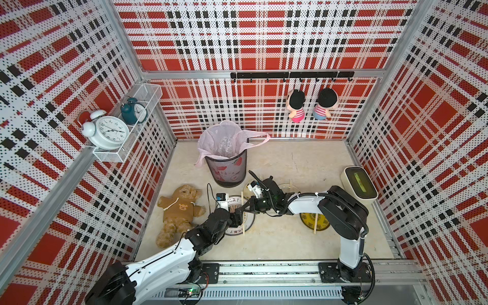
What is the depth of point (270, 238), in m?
0.848
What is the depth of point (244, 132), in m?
0.900
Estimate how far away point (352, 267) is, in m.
0.622
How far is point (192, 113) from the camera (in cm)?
112.2
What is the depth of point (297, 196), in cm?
65.1
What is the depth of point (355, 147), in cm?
123.1
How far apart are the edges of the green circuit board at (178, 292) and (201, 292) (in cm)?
11.2
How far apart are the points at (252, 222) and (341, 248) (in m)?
0.396
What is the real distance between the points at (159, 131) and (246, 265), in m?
0.891
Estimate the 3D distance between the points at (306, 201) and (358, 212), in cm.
14.8
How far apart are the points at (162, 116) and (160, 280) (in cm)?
86.2
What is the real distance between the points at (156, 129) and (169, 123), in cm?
10.1
